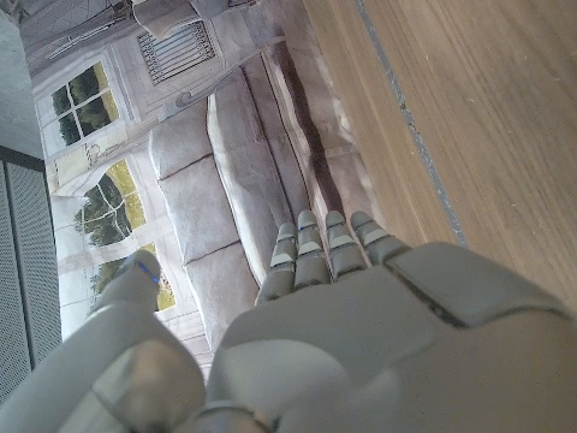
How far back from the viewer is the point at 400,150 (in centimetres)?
38.1

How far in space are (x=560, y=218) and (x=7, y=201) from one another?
1846 mm

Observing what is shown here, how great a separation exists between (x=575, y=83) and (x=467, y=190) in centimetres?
12.4

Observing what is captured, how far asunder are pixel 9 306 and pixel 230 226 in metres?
1.262

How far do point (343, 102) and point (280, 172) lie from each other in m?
0.196

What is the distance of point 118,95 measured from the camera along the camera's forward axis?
0.722m

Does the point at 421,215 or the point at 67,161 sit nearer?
the point at 421,215

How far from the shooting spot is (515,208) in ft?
0.683

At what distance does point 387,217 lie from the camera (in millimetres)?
532

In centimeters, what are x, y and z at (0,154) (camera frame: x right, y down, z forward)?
(-140.9, -27.8, 127.1)

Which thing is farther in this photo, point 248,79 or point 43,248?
point 43,248

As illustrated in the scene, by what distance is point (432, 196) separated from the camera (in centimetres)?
33.1

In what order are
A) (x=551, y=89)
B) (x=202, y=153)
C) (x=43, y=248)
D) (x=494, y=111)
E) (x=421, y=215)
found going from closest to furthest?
1. (x=551, y=89)
2. (x=494, y=111)
3. (x=421, y=215)
4. (x=202, y=153)
5. (x=43, y=248)

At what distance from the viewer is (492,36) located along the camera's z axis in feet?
0.598

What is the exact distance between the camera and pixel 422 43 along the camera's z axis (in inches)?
10.15

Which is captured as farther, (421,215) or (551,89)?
(421,215)

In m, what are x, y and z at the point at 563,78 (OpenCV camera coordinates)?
(0.145, -0.067, 0.148)

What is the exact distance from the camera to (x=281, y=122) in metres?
0.594

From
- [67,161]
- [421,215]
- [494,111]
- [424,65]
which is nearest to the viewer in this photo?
[494,111]

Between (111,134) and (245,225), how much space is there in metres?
0.482

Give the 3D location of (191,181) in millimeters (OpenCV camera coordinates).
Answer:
(-214, -71, 584)

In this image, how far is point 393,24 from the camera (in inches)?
11.67

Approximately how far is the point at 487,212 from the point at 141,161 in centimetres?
63.9
